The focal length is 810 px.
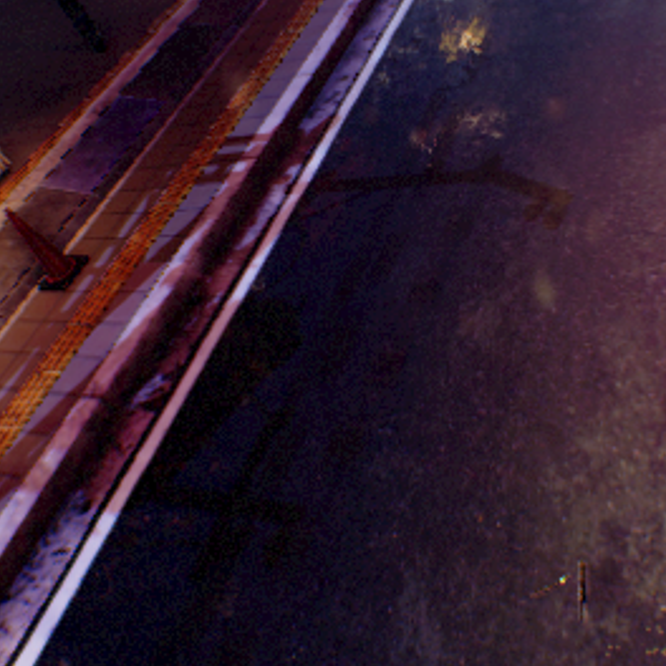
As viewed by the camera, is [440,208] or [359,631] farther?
[440,208]

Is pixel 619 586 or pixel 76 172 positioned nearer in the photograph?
pixel 619 586

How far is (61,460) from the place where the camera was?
20.5 ft

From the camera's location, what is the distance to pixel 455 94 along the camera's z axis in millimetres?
7476

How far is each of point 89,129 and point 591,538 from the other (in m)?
7.38

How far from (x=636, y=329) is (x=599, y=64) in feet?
10.1

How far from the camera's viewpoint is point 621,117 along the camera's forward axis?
623 cm

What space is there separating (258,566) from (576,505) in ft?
6.35

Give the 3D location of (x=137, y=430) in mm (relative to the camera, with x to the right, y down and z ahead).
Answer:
(-1419, 660, 6401)

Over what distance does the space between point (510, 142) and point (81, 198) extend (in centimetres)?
460

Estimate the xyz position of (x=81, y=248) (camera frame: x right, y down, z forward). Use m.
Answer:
(-2.41, -0.89, 8.13)

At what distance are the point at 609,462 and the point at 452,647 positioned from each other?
126 centimetres

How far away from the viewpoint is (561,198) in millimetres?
5962

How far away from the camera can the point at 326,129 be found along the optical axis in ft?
26.4

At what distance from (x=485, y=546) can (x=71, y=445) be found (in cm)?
325

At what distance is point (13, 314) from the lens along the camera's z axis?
25.8ft

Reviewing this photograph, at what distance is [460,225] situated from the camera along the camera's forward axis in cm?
627

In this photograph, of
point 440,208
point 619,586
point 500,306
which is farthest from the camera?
point 440,208

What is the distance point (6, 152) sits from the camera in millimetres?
10089

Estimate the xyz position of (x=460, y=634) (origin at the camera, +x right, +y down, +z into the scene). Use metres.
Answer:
(0.67, 1.49, 4.35)

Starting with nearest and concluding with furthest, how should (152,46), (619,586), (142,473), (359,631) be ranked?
(619,586)
(359,631)
(142,473)
(152,46)

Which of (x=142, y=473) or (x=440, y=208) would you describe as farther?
(x=440, y=208)

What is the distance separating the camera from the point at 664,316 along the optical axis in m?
4.92
